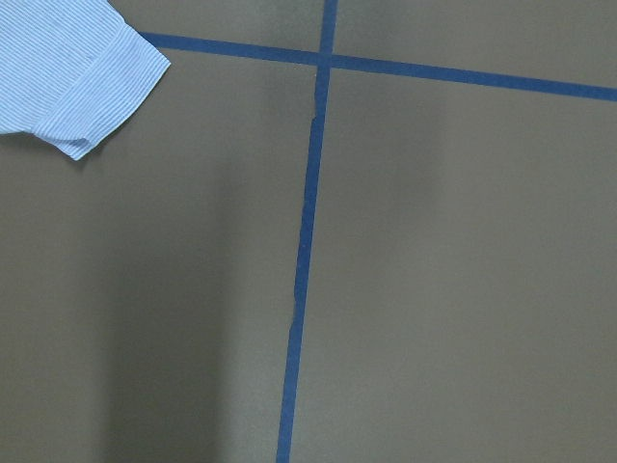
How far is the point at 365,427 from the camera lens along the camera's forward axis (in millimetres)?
339

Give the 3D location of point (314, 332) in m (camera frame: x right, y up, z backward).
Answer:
(0.004, -0.077, -0.337)

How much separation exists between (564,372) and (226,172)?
0.303m

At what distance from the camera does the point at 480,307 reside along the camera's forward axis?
343mm

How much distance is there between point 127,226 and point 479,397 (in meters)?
0.297

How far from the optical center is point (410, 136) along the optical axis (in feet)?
1.117

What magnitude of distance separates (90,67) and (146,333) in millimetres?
202

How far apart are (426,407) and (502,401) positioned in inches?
2.35

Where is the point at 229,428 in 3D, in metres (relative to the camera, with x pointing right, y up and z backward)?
(-0.060, -0.149, -0.334)

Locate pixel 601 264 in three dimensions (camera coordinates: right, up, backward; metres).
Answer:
(0.227, -0.027, -0.347)

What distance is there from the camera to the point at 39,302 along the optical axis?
32.8 centimetres

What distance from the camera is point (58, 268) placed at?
329 mm

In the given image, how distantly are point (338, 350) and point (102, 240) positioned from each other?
195mm

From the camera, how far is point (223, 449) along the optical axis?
13.14 inches

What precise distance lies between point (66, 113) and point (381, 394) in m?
0.313

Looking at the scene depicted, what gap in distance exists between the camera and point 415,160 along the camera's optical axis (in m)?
0.341

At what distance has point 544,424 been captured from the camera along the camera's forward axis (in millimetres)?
345

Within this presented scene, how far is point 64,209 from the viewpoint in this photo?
330mm
